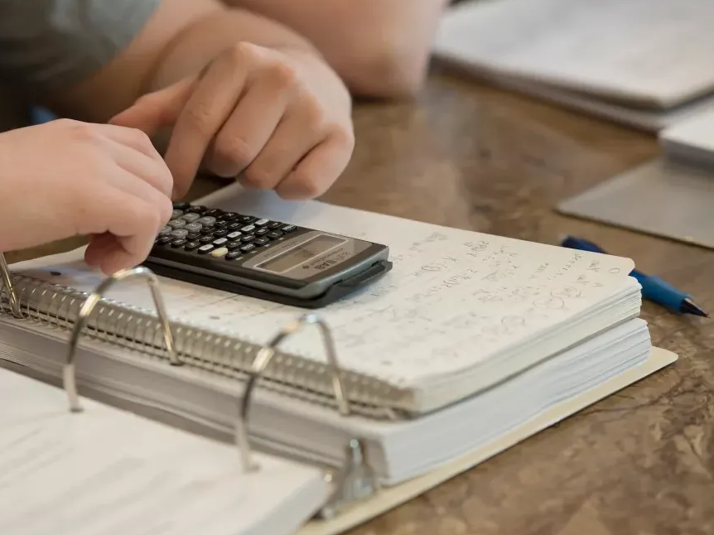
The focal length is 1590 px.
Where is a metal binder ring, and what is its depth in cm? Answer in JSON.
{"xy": [262, 367], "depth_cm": 74.3}
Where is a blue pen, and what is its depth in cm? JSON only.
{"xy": [647, 283], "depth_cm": 96.3}
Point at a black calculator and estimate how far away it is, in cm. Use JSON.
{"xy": [263, 257], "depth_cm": 90.7}
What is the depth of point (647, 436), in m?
0.818
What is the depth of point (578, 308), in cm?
82.7
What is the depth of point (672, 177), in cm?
119.7
